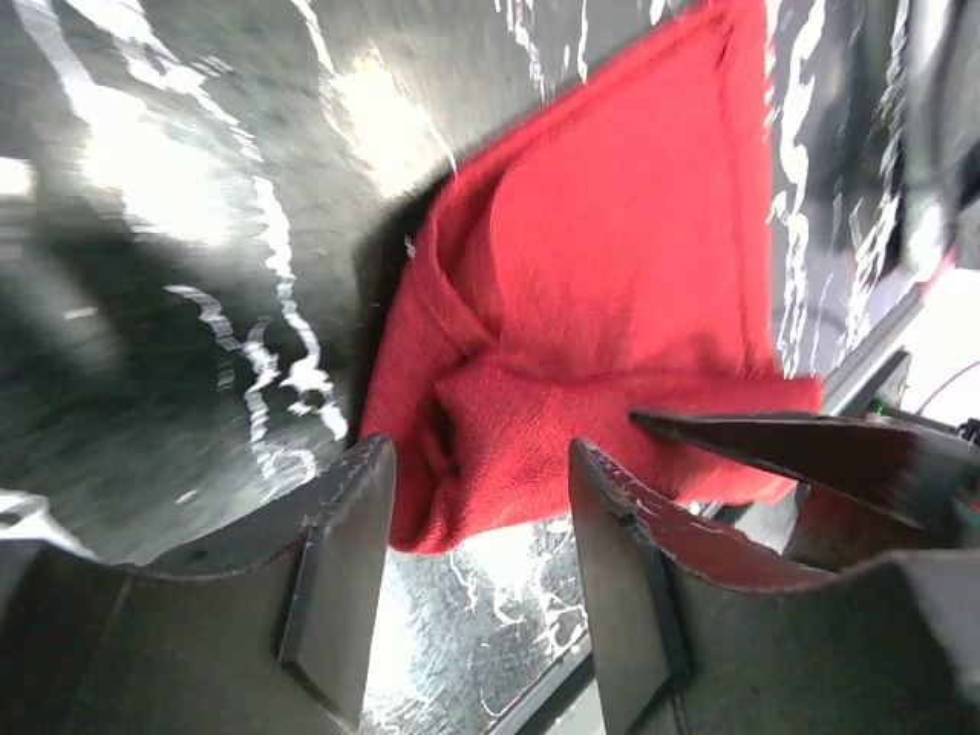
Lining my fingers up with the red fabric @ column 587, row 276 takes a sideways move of 35mm to the right.
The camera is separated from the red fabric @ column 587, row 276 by 212mm.
